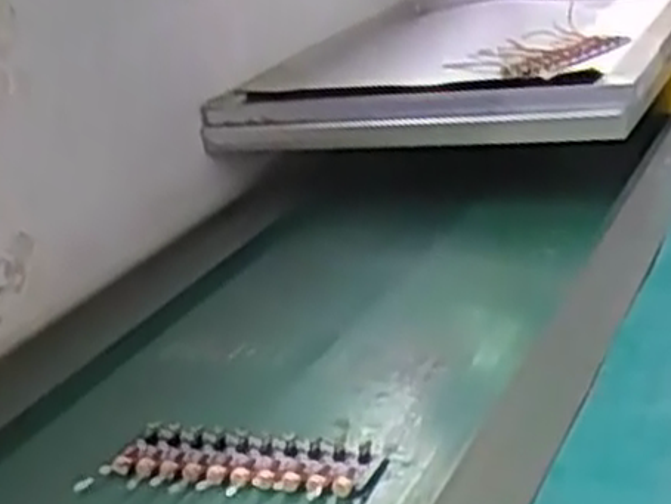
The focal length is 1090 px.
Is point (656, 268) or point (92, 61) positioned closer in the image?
point (656, 268)

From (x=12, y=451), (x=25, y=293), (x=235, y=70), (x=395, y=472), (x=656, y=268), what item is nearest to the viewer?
(x=395, y=472)

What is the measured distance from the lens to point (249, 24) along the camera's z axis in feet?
3.90

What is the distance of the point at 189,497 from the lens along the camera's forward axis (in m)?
0.60

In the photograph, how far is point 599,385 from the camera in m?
0.62

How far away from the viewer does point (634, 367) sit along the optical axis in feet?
2.08

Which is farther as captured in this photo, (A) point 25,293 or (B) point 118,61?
(B) point 118,61

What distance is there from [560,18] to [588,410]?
86.3 centimetres

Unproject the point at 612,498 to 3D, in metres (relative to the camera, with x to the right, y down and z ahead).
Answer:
(0.135, 0.120, 0.516)

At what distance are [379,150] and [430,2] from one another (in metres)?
0.56

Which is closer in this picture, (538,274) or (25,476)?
(25,476)

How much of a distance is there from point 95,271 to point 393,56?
411 mm

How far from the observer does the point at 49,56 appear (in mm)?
1002

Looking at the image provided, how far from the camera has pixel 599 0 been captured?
134.3 cm

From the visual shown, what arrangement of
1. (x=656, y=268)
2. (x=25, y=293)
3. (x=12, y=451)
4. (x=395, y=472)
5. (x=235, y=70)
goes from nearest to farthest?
(x=395, y=472)
(x=12, y=451)
(x=656, y=268)
(x=25, y=293)
(x=235, y=70)

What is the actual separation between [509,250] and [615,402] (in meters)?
0.35

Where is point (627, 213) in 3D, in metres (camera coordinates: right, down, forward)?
(0.249, -0.033, 0.915)

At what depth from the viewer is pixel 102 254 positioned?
41.74 inches

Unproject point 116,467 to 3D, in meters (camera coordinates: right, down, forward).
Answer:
(-0.126, 0.125, 0.638)

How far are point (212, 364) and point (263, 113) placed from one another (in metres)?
0.38

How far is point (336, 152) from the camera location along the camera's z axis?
1037mm

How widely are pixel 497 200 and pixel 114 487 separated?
1.470 feet

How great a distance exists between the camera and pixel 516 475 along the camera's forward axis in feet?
1.80
